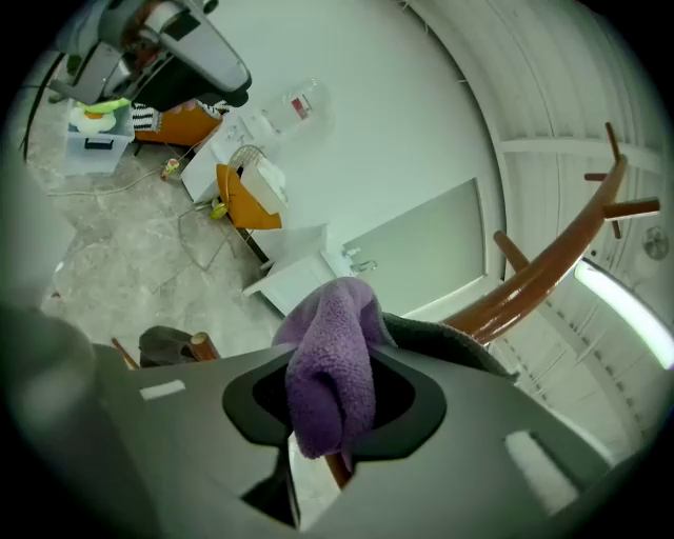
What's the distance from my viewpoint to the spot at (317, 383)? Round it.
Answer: 0.06 m
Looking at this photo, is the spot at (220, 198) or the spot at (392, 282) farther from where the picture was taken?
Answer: The spot at (392, 282)
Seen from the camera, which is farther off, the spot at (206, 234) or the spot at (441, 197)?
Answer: The spot at (441, 197)
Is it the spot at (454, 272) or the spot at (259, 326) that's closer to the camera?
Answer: The spot at (259, 326)
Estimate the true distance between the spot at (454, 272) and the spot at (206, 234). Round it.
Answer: 2.67 m
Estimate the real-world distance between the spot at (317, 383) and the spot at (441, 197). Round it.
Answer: 1.81 m
